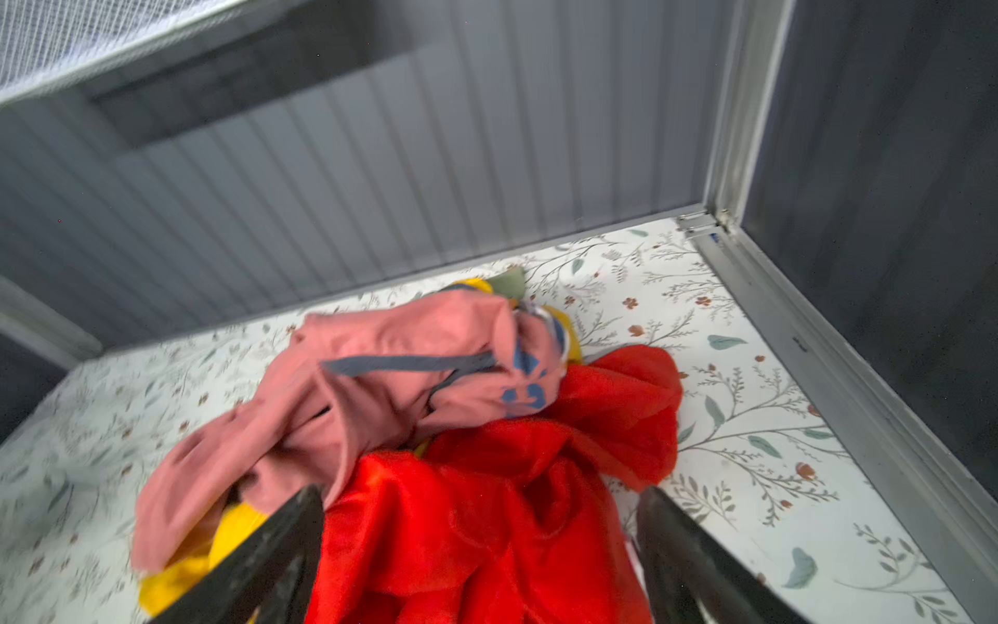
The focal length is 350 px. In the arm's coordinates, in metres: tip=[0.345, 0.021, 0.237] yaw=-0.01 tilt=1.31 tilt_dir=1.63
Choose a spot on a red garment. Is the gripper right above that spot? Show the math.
Red garment: pixel (486, 529)
Spot straight below the gripper: (536, 596)
Gap right in the picture ≈ -0.018 m
Gap up in the picture ≈ 0.021 m
Picture right, in the arm's axes = (cos(yaw), sin(yaw)) = (cos(-0.01), sin(-0.01)) = (1.000, -0.010)
Picture up, in the arm's axes = (-sin(yaw), cos(yaw)) = (0.010, 1.000)
Move = gap right × picture right + gap up × picture up = -0.018 × (1.000, -0.010) + 0.021 × (0.010, 1.000) = (-0.018, 0.021) m
New position = tip + move = (0.345, 0.021) + (-0.018, 0.021) = (0.327, 0.042) m
Length of the move = √((-0.018)² + 0.021²) = 0.028 m
Lined up (within 0.02 m)? 0.028 ≥ 0.02, so no
